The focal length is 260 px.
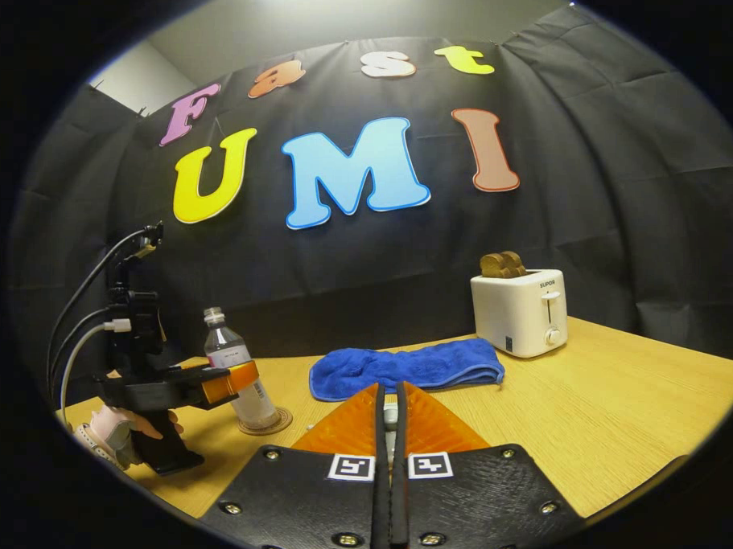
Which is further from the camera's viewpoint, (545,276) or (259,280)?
(259,280)

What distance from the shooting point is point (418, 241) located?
59.6 cm

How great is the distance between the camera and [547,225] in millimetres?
582

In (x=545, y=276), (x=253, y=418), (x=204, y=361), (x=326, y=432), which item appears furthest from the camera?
(x=204, y=361)

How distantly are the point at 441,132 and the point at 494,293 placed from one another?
0.55 meters

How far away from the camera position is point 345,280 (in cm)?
60.6

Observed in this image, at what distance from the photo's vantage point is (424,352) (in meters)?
0.45

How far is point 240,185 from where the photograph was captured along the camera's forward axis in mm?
633

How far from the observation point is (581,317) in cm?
51.4

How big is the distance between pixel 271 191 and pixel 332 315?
1.336ft

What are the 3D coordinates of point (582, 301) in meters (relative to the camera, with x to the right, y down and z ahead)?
(0.586, 0.086, 0.518)

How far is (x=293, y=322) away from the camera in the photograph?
0.62m

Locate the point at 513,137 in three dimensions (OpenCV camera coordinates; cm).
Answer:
(45.6, -50.3, 60.8)

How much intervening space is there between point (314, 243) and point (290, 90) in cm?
72.2

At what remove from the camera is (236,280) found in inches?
24.75

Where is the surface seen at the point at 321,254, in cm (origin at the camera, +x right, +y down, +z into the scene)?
(-10.9, -5.5, 61.2)

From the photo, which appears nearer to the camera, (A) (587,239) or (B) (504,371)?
(B) (504,371)

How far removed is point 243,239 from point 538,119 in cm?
103.5

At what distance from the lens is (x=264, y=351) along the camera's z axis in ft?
2.10

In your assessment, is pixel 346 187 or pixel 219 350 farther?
pixel 346 187

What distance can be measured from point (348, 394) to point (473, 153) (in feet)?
2.40

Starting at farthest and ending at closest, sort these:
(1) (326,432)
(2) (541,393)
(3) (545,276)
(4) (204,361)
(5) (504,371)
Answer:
1. (4) (204,361)
2. (3) (545,276)
3. (5) (504,371)
4. (2) (541,393)
5. (1) (326,432)

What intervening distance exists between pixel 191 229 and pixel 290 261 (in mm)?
364
